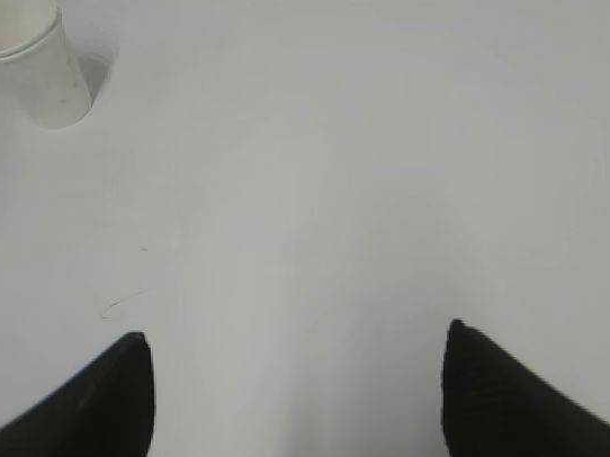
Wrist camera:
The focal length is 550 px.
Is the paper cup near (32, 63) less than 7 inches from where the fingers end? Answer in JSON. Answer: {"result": false}
